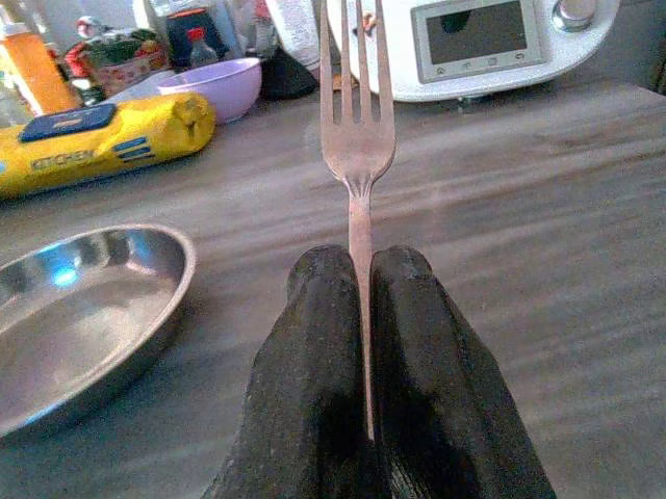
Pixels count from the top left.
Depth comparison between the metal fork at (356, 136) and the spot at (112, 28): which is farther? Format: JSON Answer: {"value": "spot at (112, 28)"}
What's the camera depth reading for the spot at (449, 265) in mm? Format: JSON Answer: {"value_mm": 227}
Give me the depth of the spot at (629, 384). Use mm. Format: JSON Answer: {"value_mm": 152}
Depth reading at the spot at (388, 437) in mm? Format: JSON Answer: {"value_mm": 70}
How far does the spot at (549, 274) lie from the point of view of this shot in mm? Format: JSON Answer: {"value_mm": 207}
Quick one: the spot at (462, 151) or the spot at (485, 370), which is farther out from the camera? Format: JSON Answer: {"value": "spot at (462, 151)"}
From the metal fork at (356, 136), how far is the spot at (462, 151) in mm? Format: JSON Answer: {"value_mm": 234}
